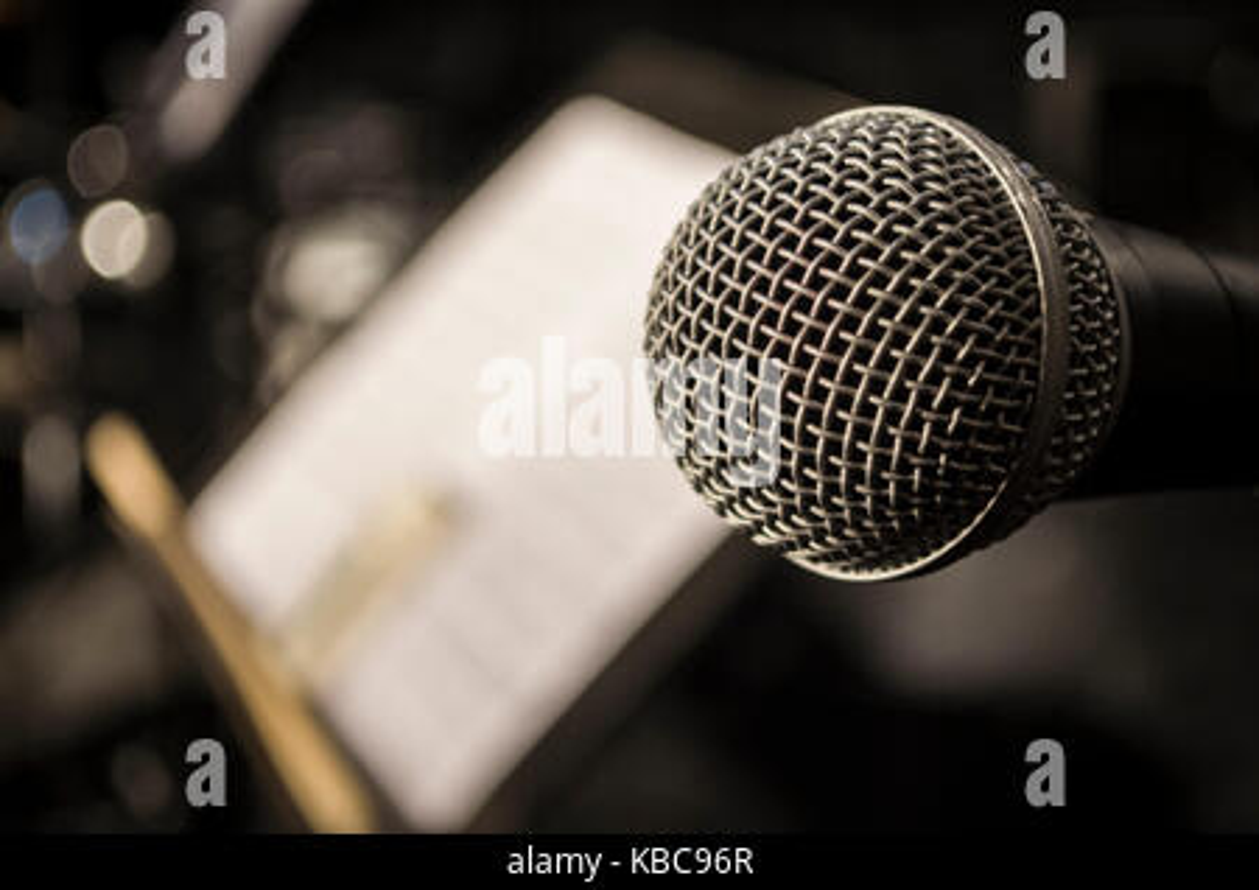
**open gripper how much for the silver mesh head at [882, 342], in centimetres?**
about 5.1 cm

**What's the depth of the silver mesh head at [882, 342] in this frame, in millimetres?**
about 185 mm

